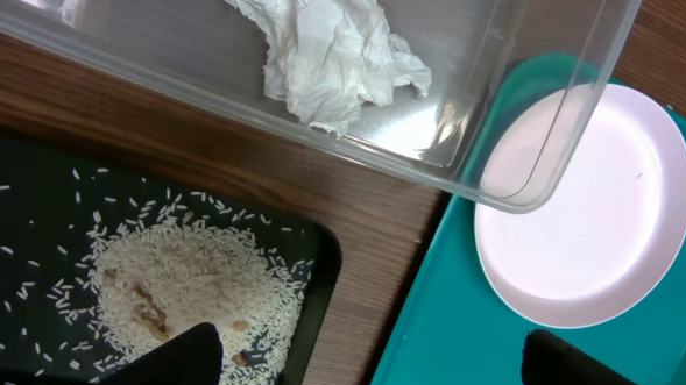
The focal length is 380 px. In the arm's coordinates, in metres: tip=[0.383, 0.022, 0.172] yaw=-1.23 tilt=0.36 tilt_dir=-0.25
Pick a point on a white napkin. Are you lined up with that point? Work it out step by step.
White napkin: at (340, 62)
Where the gripper would land: (320, 219)
Gap right in the picture ~ 0.010 m
Gap up in the picture ~ 0.096 m
Picture right, in the arm's axes = (cos(yaw), sin(yaw)) = (cos(-1.23), sin(-1.23)) = (0.334, -0.942)
Picture up, in the arm's axes = (-sin(yaw), cos(yaw)) = (0.942, 0.334)
Move = gap right * picture right + gap up * picture up = 0.010 * (0.334, -0.942) + 0.096 * (0.942, 0.334) = (0.094, 0.023) m
Goal = tip + move = (0.383, 0.022) + (0.094, 0.023) = (0.477, 0.045) m
Length of the move = sqrt(0.094**2 + 0.023**2) = 0.097 m
Lined up (within 0.02 m)? 0.097 >= 0.02, so no
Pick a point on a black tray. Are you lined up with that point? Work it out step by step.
Black tray: at (37, 201)
Where the gripper would land: (320, 219)
Gap right in the picture ~ -0.169 m
Gap up in the picture ~ 0.017 m
Picture right, in the arm's axes = (cos(yaw), sin(yaw)) = (cos(-1.23), sin(-1.23)) = (0.334, -0.942)
Picture up, in the arm's axes = (-sin(yaw), cos(yaw)) = (0.942, 0.334)
Move = gap right * picture right + gap up * picture up = -0.169 * (0.334, -0.942) + 0.017 * (0.942, 0.334) = (-0.040, 0.165) m
Goal = tip + move = (0.383, 0.022) + (-0.040, 0.165) = (0.343, 0.187) m
Length of the move = sqrt((-0.040)**2 + 0.165**2) = 0.170 m
Lined up (within 0.02 m)? 0.170 >= 0.02, so no
